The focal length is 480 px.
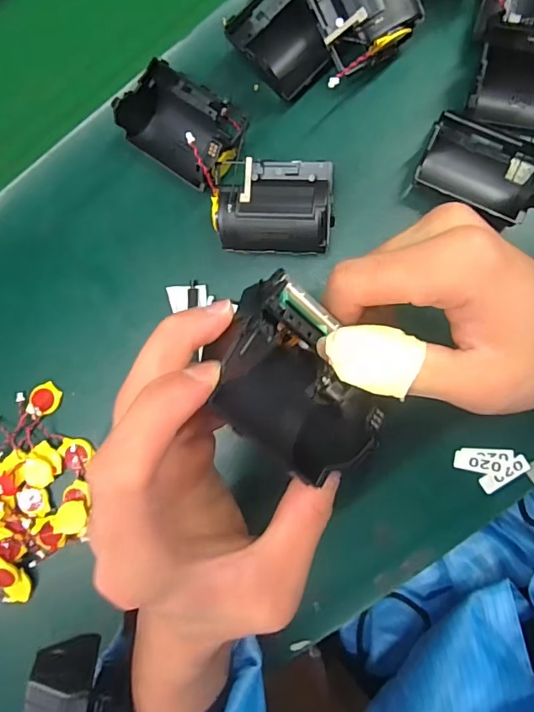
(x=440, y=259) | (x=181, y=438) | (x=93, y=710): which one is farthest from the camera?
(x=93, y=710)

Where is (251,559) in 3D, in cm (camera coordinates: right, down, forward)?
(-0.5, 7.5, 19.0)

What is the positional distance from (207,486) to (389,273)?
0.418 ft

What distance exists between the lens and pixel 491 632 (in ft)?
1.083

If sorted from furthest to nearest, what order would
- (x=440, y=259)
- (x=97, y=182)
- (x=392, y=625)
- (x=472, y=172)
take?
(x=392, y=625) > (x=97, y=182) > (x=472, y=172) > (x=440, y=259)

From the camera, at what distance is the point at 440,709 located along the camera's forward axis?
287 mm

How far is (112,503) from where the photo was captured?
0.485ft

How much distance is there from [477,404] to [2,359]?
1.005ft

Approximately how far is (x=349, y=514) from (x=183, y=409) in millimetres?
198

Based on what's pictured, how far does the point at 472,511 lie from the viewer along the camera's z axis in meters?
0.295

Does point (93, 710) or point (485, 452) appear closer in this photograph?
point (93, 710)

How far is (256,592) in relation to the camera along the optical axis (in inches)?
7.42

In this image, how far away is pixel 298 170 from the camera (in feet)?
0.870

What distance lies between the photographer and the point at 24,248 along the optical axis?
1.081 feet

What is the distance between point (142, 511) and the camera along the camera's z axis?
15.0cm

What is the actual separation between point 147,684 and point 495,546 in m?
0.287

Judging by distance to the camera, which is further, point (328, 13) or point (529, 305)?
point (328, 13)

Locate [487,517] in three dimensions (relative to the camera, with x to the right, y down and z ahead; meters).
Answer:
(0.133, 0.095, 0.294)

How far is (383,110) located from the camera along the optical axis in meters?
0.285

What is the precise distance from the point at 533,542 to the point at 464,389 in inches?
11.60

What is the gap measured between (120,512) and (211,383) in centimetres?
4.5

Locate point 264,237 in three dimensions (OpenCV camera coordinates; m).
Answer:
(-0.002, -0.069, 0.267)

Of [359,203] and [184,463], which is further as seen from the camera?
[359,203]
